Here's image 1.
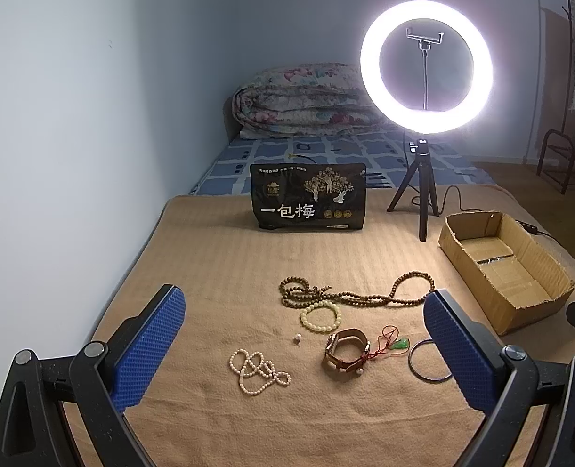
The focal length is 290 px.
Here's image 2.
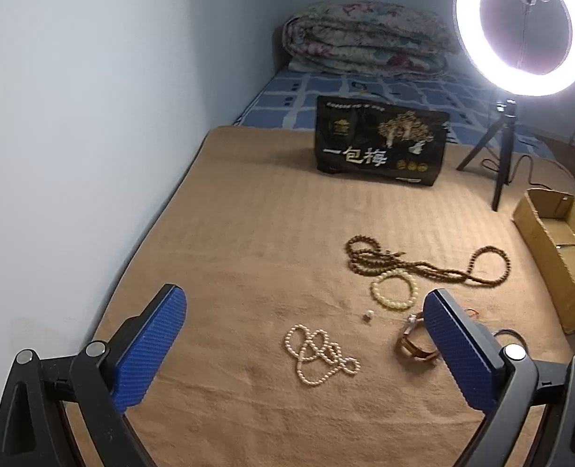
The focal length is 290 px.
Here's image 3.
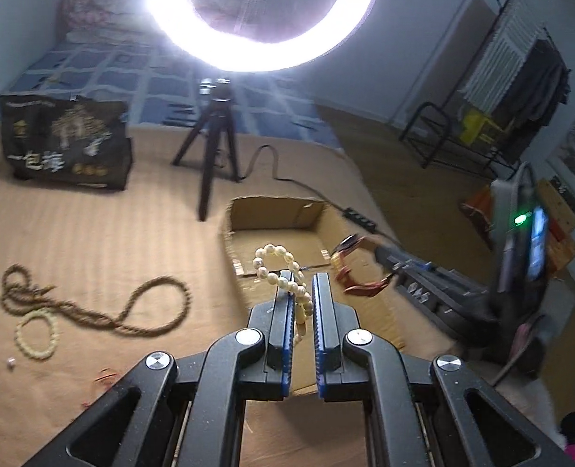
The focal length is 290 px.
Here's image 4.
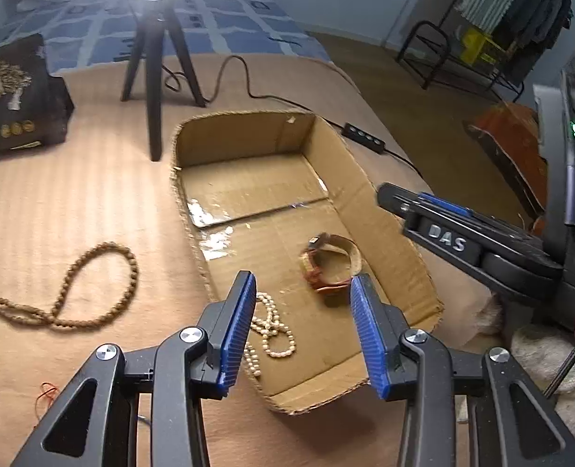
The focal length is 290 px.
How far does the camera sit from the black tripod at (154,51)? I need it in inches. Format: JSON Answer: {"estimate_in": 9.0}
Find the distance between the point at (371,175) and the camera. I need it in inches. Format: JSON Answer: {"estimate_in": 14.8}
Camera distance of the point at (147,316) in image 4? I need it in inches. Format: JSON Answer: {"estimate_in": 8.4}
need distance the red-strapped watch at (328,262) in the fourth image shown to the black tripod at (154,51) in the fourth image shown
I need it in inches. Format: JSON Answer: {"estimate_in": 11.0}
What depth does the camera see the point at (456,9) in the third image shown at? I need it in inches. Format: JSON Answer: {"estimate_in": 52.1}
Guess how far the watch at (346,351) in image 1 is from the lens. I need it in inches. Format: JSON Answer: {"estimate_in": 14.4}
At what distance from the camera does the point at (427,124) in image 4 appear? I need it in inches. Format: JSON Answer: {"estimate_in": 48.3}
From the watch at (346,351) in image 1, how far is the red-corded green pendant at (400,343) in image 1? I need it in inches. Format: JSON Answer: {"estimate_in": 3.0}
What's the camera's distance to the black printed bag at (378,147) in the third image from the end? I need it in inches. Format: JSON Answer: {"estimate_in": 18.6}
